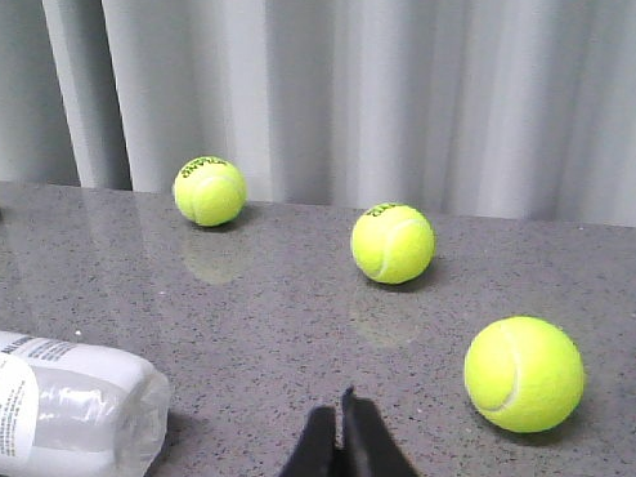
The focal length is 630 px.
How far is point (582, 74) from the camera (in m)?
0.59
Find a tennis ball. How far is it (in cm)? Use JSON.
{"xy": [523, 362], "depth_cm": 34.4}
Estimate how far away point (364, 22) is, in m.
0.58
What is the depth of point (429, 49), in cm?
59.1
